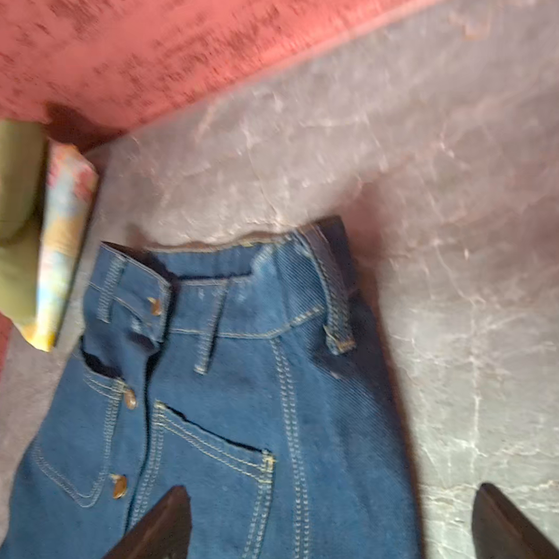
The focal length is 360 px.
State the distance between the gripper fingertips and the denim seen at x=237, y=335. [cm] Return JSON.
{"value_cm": 17.8}
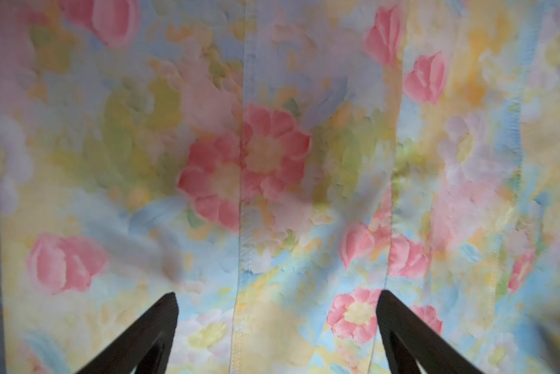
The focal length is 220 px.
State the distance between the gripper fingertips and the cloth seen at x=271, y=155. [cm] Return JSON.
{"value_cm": 6.7}
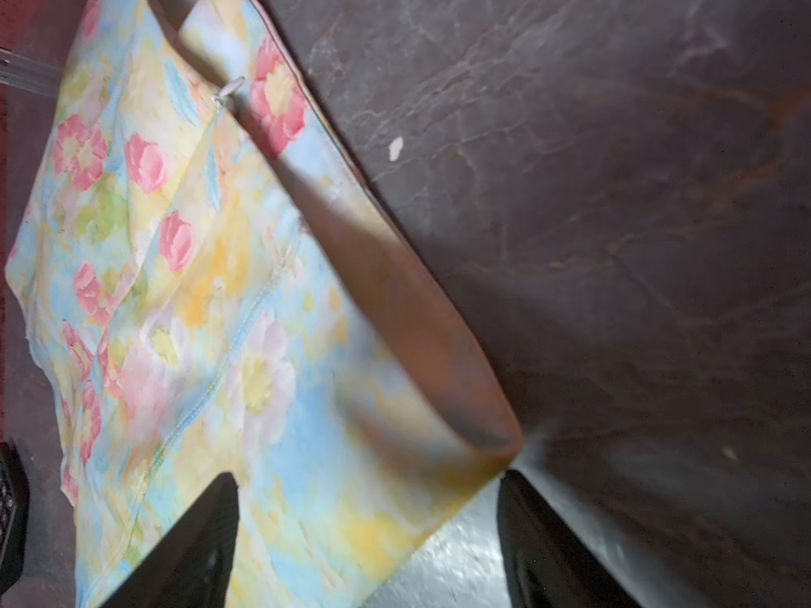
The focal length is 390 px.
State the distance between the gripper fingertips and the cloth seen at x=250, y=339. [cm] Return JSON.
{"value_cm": 7.7}
